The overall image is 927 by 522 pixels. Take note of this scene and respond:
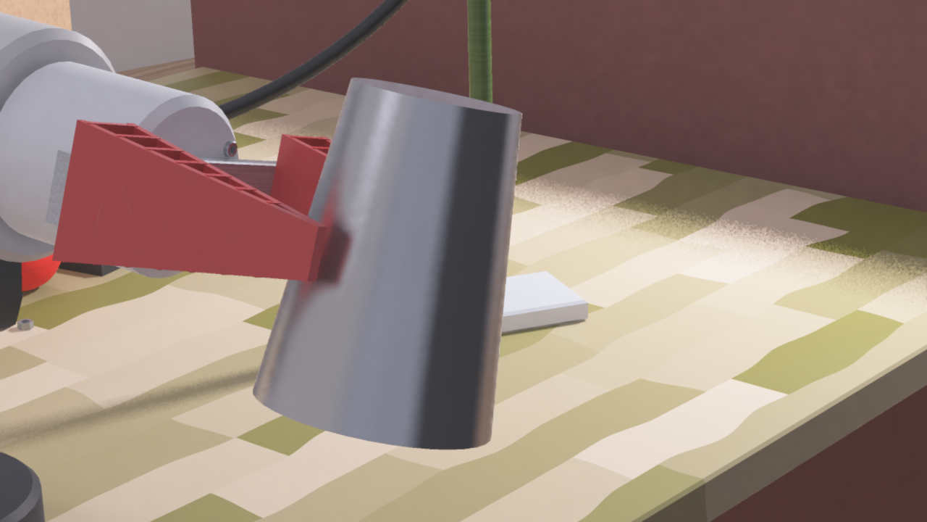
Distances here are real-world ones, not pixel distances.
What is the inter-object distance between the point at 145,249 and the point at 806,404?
2.508 ft

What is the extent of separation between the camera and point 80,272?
149.3 cm

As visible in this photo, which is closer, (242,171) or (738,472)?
(242,171)

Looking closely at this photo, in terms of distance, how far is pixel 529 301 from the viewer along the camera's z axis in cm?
136.9

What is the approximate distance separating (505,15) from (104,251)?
130.8 cm

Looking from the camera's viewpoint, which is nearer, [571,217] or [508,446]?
[508,446]

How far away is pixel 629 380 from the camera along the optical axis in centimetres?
127.1

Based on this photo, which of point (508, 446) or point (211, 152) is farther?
point (508, 446)

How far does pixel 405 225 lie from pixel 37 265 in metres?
0.963

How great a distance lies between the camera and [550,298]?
54.06 inches

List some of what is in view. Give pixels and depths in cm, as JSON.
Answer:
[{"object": "nut", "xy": [25, 324], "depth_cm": 137.9}]

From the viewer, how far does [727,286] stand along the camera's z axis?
1.430m

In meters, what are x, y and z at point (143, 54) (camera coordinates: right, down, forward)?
(-0.810, -0.522, 5.060)

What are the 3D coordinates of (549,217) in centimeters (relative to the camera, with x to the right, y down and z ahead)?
(6.8, -3.5, 159.3)

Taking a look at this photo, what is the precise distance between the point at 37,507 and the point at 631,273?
0.549m

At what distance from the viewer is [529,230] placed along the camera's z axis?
5.128ft

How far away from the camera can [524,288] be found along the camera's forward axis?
1.394 metres

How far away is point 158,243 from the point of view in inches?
20.71
